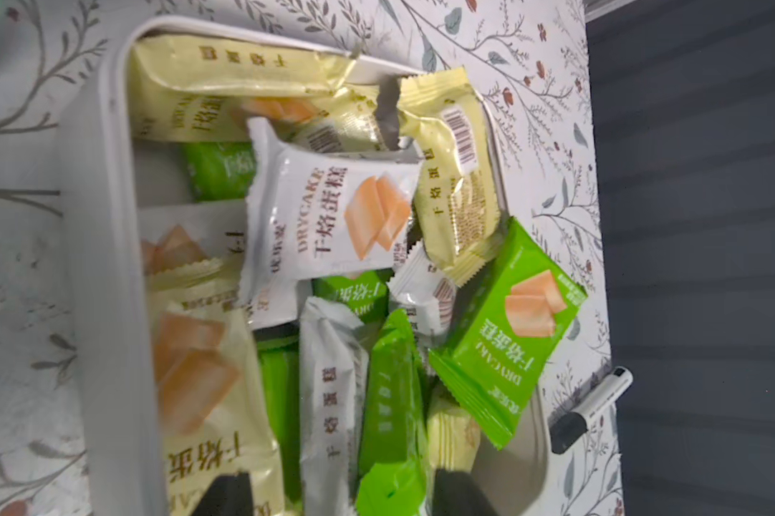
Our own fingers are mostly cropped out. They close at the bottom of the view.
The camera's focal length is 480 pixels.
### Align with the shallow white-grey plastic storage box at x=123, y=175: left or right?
Hmm, left.

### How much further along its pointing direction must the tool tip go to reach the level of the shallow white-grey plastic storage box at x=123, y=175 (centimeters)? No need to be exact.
5 cm.

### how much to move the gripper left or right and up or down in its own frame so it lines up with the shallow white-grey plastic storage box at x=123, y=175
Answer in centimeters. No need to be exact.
Move the gripper 5 cm left and 4 cm up.

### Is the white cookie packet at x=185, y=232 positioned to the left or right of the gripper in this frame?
Confirmed: left.

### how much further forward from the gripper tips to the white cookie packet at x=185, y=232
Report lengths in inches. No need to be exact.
3 in forward.

